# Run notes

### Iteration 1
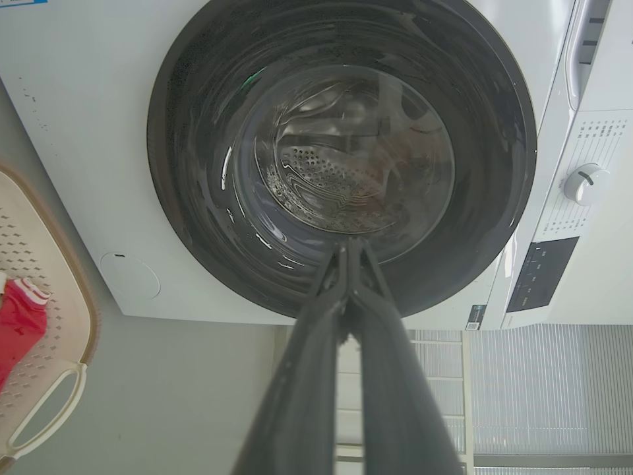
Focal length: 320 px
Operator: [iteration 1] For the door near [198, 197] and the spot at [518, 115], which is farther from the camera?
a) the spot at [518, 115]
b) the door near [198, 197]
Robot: b)

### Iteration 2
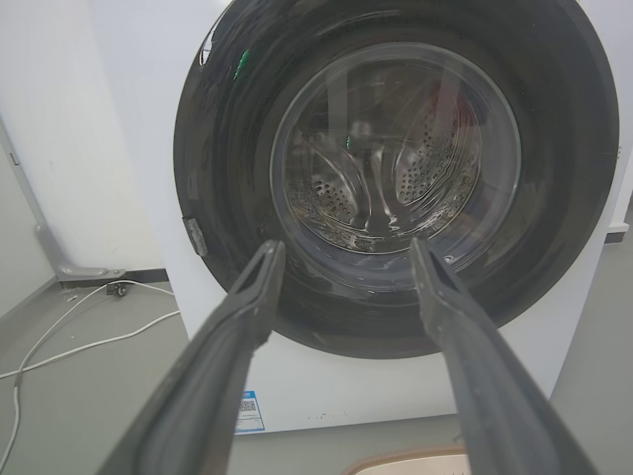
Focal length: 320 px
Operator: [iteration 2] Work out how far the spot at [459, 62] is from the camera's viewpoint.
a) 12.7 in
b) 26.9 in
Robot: a)
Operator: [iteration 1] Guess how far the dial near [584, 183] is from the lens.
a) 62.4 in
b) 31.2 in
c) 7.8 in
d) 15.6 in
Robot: d)
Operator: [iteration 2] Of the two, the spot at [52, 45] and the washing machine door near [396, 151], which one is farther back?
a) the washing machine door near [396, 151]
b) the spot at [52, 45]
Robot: b)
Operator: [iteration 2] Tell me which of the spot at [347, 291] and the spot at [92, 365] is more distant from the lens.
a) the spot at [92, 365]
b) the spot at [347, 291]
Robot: a)
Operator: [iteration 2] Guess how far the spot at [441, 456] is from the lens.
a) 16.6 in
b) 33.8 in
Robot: a)
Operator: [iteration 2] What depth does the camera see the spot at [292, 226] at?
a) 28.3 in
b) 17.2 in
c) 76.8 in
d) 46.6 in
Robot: b)
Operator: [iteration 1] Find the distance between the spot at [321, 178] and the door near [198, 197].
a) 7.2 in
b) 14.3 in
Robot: a)
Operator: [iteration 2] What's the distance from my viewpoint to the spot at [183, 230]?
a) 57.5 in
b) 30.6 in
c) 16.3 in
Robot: c)
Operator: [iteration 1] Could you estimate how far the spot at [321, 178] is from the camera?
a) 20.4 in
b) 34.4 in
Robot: a)
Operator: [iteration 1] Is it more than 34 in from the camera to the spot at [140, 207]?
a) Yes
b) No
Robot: b)
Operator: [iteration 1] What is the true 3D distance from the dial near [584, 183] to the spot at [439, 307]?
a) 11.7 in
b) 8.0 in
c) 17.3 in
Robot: a)
